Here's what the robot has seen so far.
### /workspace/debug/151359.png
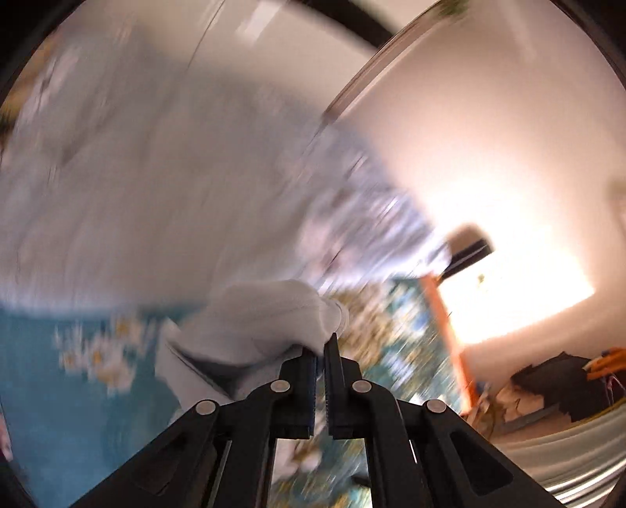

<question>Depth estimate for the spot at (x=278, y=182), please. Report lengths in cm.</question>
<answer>70.3</answer>
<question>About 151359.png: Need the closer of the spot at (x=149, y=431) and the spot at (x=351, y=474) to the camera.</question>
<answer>spot at (x=149, y=431)</answer>
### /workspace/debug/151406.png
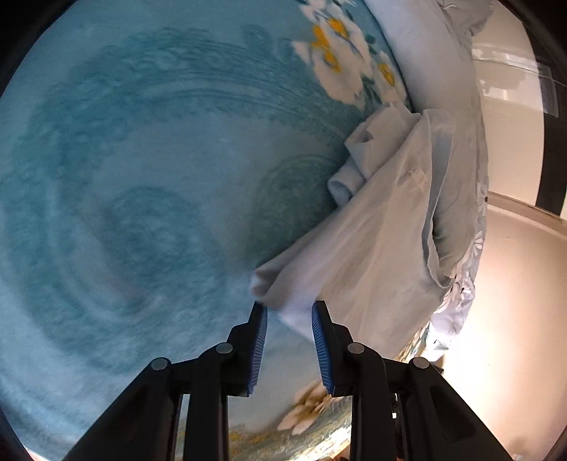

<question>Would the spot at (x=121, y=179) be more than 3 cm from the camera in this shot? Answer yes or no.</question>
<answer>yes</answer>
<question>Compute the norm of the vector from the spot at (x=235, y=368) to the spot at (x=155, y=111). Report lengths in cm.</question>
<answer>11.1</answer>
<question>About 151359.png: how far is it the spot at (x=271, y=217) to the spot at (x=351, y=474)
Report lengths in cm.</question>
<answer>69.9</answer>
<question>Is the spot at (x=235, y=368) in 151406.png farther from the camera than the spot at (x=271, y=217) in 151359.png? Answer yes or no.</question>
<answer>no</answer>
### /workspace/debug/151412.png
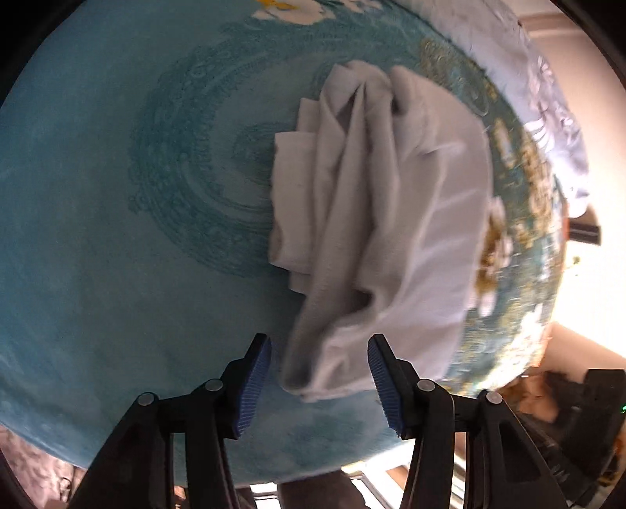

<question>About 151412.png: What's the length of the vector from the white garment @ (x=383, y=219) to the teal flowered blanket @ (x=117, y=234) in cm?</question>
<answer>16.2</answer>
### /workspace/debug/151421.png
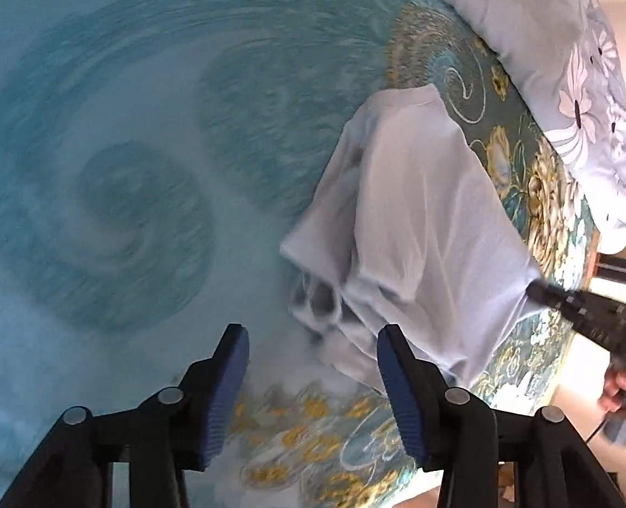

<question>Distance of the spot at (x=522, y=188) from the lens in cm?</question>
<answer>38.5</answer>
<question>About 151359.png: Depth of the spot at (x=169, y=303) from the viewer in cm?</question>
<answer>37.8</answer>
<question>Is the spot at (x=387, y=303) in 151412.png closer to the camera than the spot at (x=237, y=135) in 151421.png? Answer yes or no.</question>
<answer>yes</answer>
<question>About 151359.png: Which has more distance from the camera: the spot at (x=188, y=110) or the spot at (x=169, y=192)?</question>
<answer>spot at (x=188, y=110)</answer>
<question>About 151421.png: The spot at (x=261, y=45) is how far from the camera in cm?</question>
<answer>17.4</answer>
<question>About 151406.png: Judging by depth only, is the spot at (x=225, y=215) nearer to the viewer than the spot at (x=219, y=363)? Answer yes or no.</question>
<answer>no</answer>
